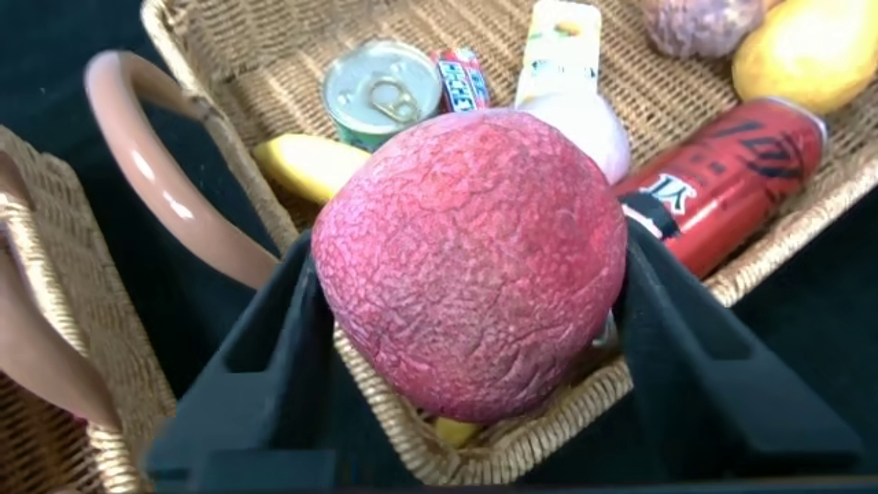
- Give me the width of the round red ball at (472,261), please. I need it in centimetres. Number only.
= 6.2
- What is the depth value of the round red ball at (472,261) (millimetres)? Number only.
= 80
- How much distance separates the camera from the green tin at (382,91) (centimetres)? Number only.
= 23.1
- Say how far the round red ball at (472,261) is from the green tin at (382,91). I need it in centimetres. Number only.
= 17.6
